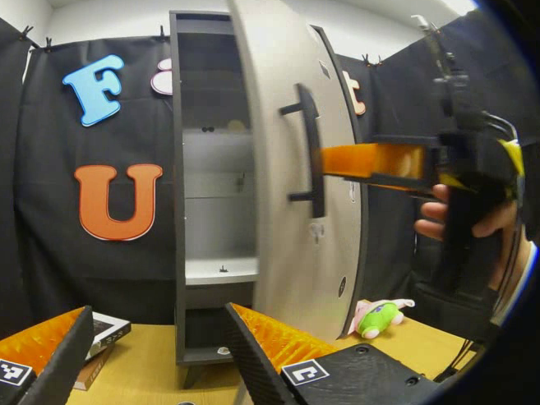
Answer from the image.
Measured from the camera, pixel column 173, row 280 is 77.2 cm away.
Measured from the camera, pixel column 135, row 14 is 125.8 cm away.
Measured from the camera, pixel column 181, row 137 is 40.2 cm away.
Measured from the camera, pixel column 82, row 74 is 73.8 cm away.
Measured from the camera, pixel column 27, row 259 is 59.6 cm away.
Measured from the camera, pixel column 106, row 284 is 70.3 cm away.
